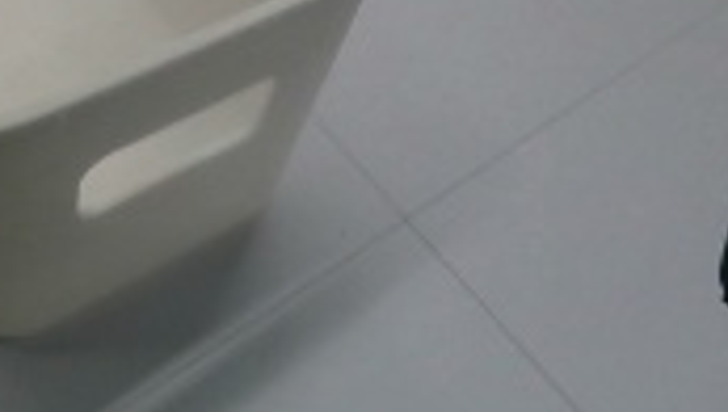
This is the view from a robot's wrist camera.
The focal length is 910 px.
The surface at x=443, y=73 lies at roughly 265 millimetres from the camera.
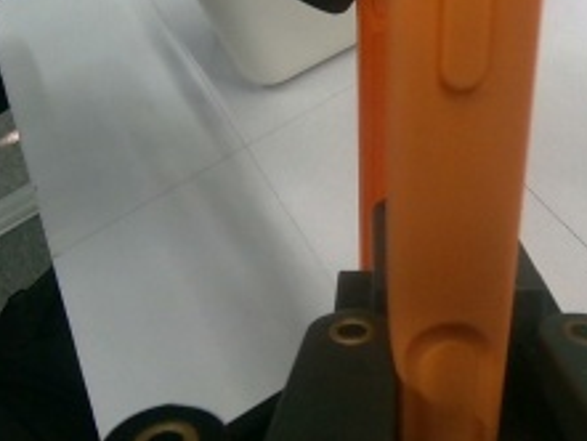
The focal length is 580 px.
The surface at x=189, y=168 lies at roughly 303 millimetres from the camera.
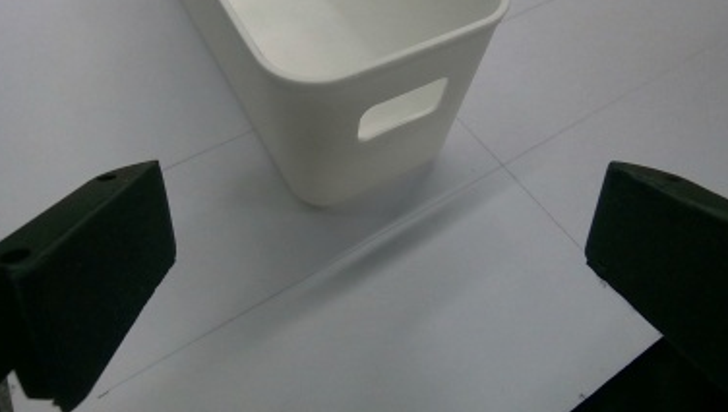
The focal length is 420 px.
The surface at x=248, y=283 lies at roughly 190 millimetres from the camera.
